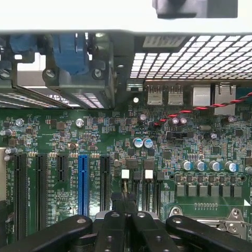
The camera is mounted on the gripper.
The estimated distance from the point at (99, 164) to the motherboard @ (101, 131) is 32 millimeters.
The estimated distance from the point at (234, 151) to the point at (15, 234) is 223 millimeters.
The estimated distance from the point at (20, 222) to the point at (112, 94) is 156 millimeters.
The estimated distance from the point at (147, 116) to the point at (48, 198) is 124 millimeters.
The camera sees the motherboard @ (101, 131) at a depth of 196 millimeters.
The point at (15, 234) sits 189 millimeters from the camera.
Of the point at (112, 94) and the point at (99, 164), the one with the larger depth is the point at (99, 164).
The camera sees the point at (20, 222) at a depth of 189 millimeters.
